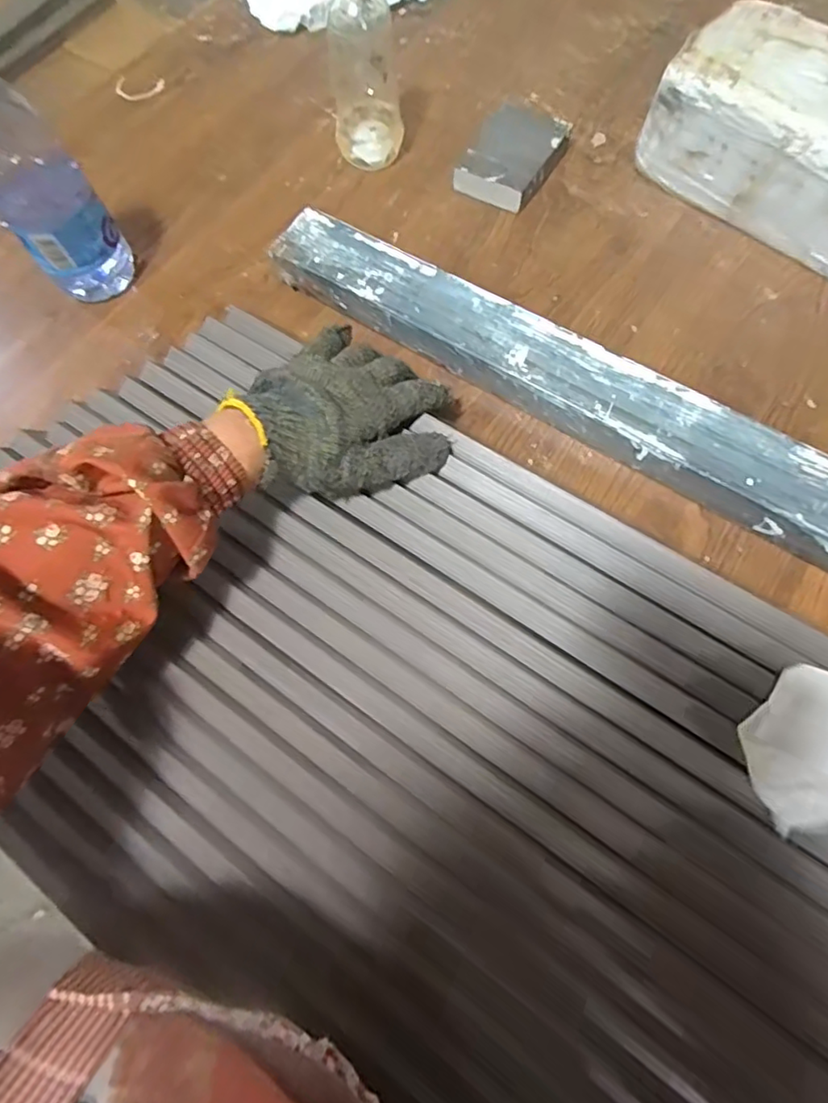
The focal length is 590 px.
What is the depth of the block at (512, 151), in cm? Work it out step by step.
Opposite edges: (541, 109), (482, 202)
Physical size ≈ 10.1 cm
Apparent size = sqrt((541 - 482)^2 + (202 - 109)^2) = 110 px
Distance = focal length * physical size / apparent size = 590 * 10.1 / 110 = 54.2 cm
